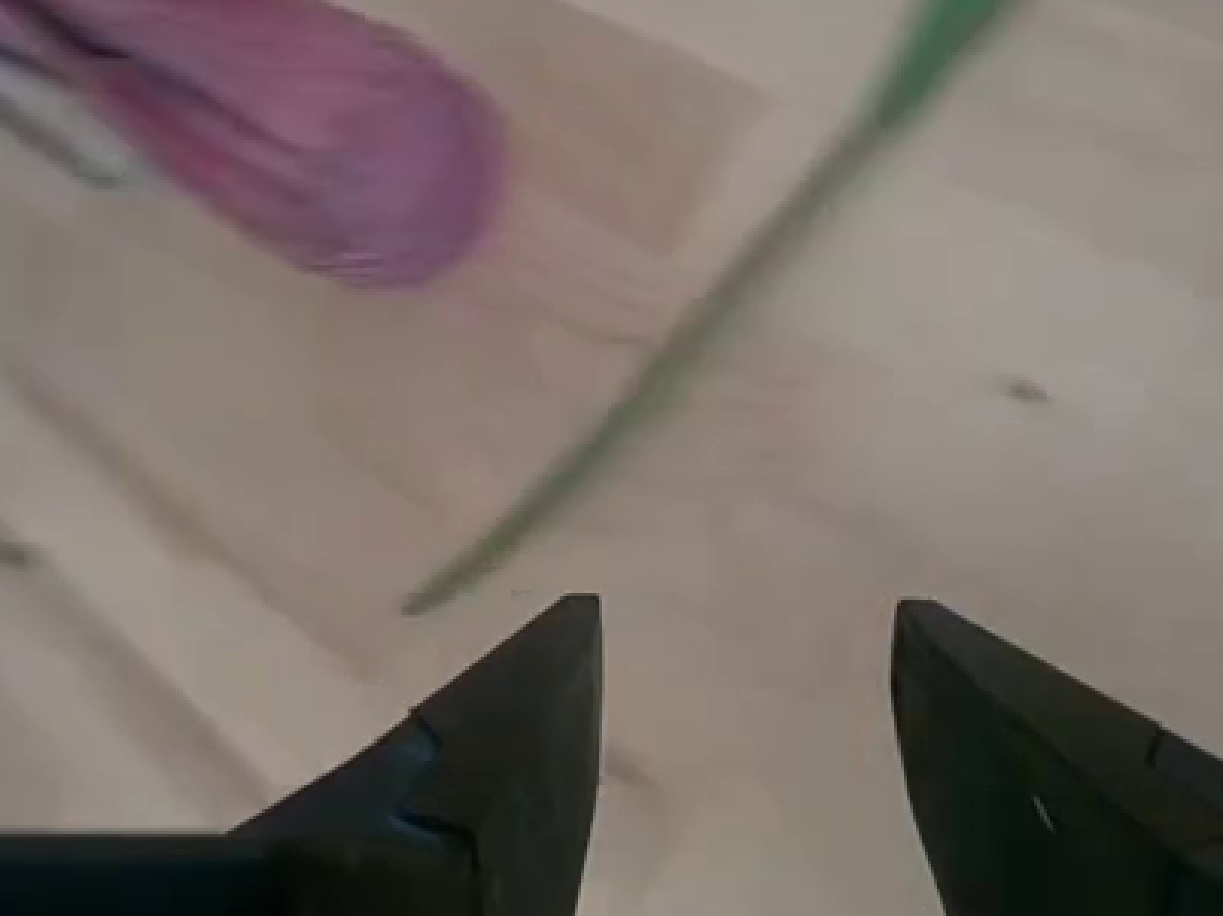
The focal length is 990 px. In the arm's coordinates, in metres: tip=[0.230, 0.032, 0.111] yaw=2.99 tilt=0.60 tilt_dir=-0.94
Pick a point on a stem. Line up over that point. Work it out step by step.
Stem: at (689, 366)
Spot straight below the gripper: (942, 571)
Offset right in the image ~ -0.060 m
Offset up in the image ~ 0.049 m
Image right, in the arm's axes = (cos(yaw), sin(yaw)) = (cos(2.99), sin(2.99)) = (-0.989, 0.151)
Image up, in the arm's axes = (-sin(yaw), cos(yaw)) = (-0.151, -0.989)
Move = offset right * image right + offset up * image up = -0.060 * (-0.989, 0.151) + 0.049 * (-0.151, -0.989) = (0.052, -0.058) m
Goal = tip + move = (0.230, 0.032) + (0.052, -0.058) = (0.282, -0.026) m
Length of the move = sqrt(0.052**2 + (-0.058)**2) = 0.078 m
Lined up before moving (within 0.02 m)? 0.078 >= 0.02, so no
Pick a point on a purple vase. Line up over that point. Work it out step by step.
Purple vase: at (293, 123)
Spot straight below the gripper: (942, 571)
Offset right in the image ~ -0.133 m
Offset up in the image ~ 0.101 m
Image right, in the arm's axes = (cos(yaw), sin(yaw)) = (cos(2.99), sin(2.99)) = (-0.989, 0.151)
Image up, in the arm's axes = (-sin(yaw), cos(yaw)) = (-0.151, -0.989)
Move = offset right * image right + offset up * image up = -0.133 * (-0.989, 0.151) + 0.101 * (-0.151, -0.989) = (0.116, -0.120) m
Goal = tip + move = (0.230, 0.032) + (0.116, -0.120) = (0.346, -0.088) m
Length of the move = sqrt(0.116**2 + (-0.120)**2) = 0.167 m
Lined up before moving (within 0.02 m)? 0.167 >= 0.02, so no
